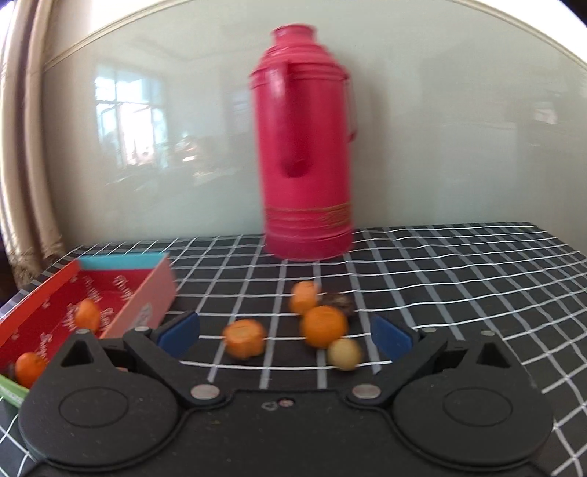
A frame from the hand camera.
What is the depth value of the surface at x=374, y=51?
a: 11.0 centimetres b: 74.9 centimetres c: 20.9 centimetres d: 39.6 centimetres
d

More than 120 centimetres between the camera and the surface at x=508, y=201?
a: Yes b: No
b

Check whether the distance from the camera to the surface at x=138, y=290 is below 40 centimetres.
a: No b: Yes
b

